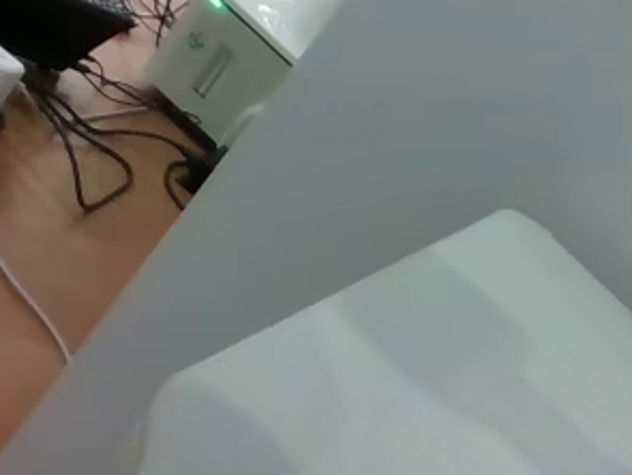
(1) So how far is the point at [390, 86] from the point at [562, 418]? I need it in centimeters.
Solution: 29.2 centimeters.
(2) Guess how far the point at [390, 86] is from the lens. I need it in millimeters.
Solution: 813 millimeters.
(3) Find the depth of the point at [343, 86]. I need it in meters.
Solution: 0.830 meters.
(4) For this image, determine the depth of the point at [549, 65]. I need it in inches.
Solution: 29.9 inches.
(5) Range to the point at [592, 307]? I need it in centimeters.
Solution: 72.2 centimeters.
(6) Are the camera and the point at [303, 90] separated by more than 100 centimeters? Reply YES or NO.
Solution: NO.
